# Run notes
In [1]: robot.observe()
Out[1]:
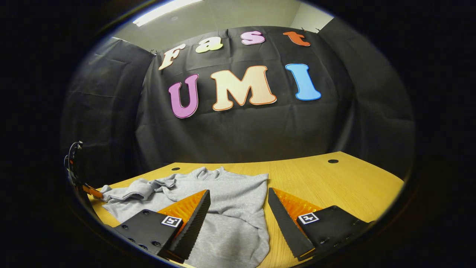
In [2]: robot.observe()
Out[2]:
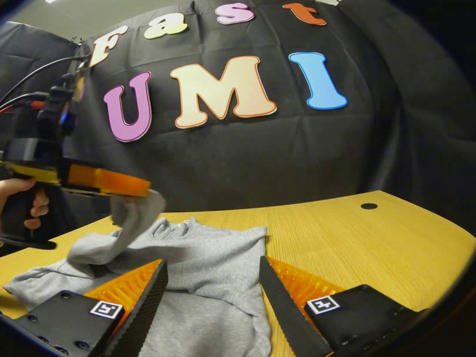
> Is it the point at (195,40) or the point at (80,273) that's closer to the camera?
point at (80,273)
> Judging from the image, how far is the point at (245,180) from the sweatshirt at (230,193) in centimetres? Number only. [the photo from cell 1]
9.5
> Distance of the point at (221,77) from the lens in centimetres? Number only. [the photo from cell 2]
63.1
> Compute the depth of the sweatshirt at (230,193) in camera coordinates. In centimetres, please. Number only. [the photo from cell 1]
31.5
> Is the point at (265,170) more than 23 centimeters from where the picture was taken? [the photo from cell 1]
yes
